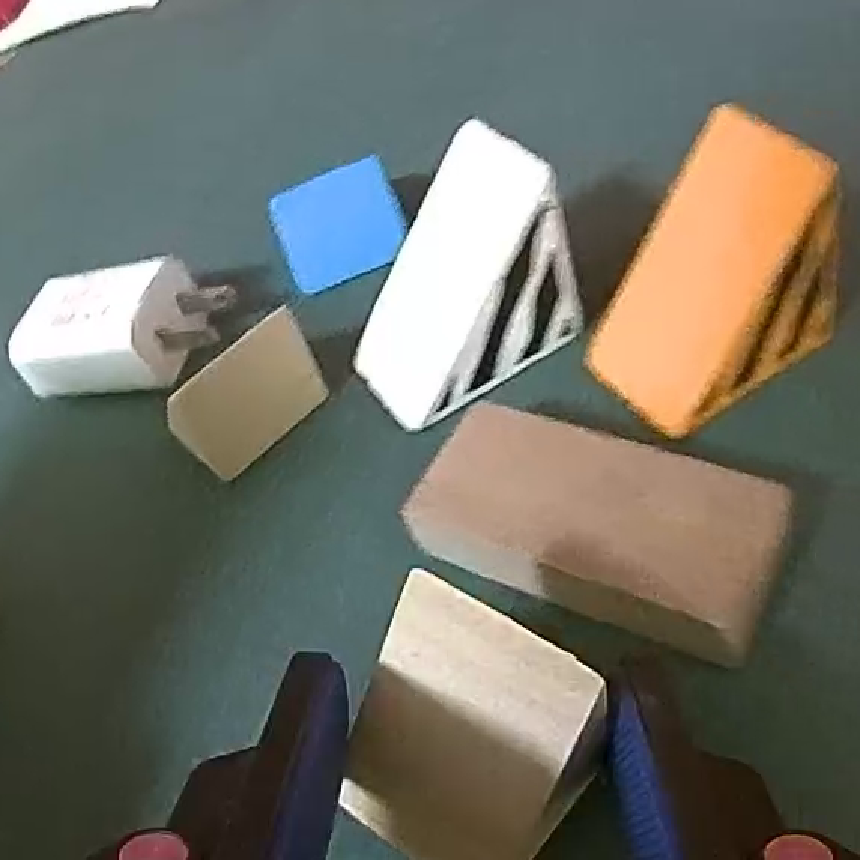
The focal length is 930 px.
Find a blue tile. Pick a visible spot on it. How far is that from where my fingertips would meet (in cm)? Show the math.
Where the fingertips would meet: at (478, 692), depth ≈ 12.9 cm
Blue tile: at (336, 221), depth ≈ 22.1 cm
Ahead = object depth − fingertip depth = 22.1 − 12.9 = 9.2 cm
Right of the fingertips ≈ -3.4 cm
Down from the fingertips ≈ -8.9 cm
Total distance = √(ahead² + right² + down²) = √(9.2² + (-3.4)² + (-8.9)²) = 13.2 cm
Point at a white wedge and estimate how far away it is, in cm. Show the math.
Pixel: (468, 293)
Edge pixels: (423, 431), (550, 165)
Apparent size = √((550 − 423)² + (431 − 165)²) = 295 px
Physical size ≈ 5.7 cm
Depth = focal length × physical size ÷ apparent size = 930 × 5.7 ÷ 295 = 18.0 cm
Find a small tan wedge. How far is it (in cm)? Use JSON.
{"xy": [250, 414], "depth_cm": 18.5}
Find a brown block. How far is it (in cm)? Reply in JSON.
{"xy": [603, 534], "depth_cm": 14.1}
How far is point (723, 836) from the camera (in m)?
0.080
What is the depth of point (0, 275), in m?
0.281
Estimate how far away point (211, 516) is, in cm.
18.4
